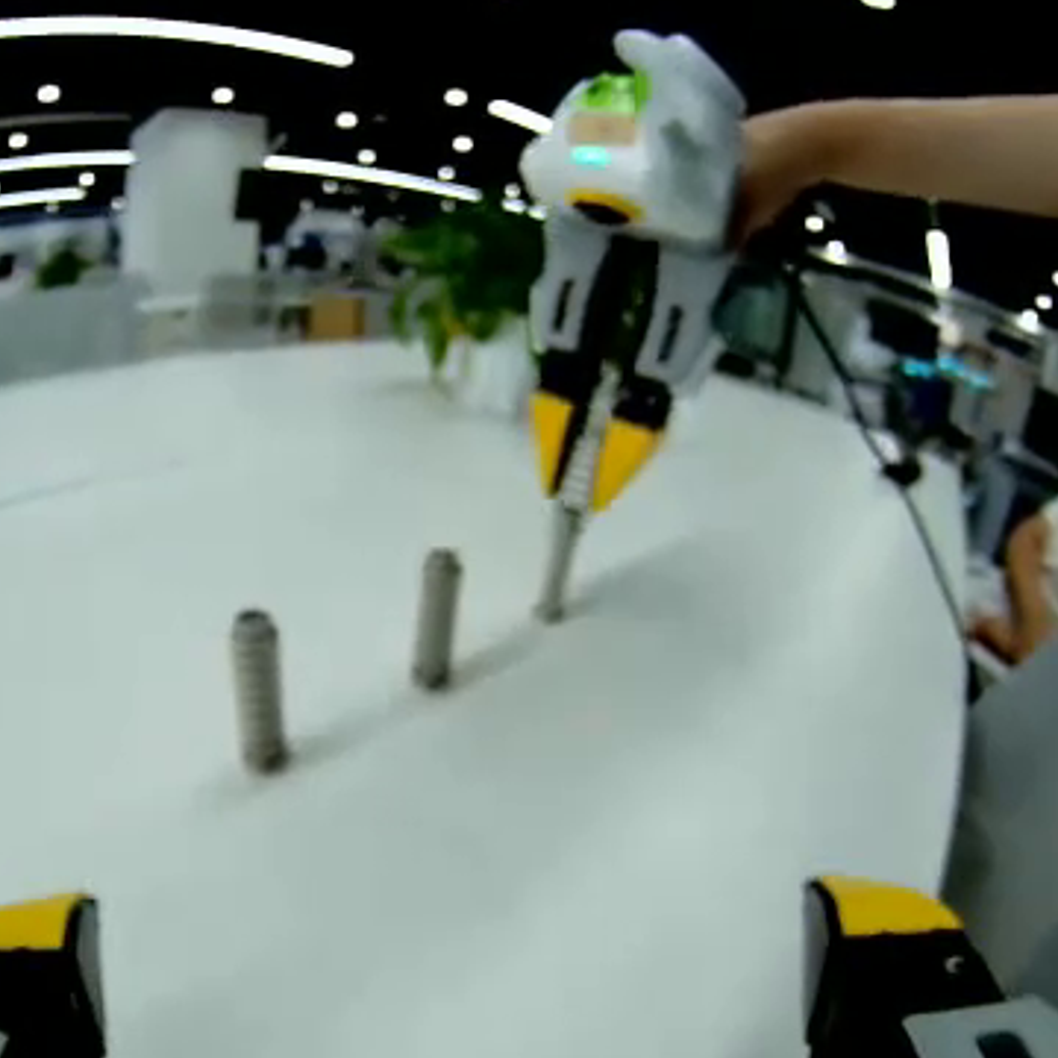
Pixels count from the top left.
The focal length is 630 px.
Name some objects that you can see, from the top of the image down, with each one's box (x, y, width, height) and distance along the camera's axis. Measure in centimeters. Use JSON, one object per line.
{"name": "white pillar", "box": [120, 109, 147, 185], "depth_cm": 392.8}
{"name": "green potted plant", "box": [385, 200, 159, 214], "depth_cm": 63.1}
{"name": "green potted plant", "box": [35, 241, 53, 50], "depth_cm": 219.3}

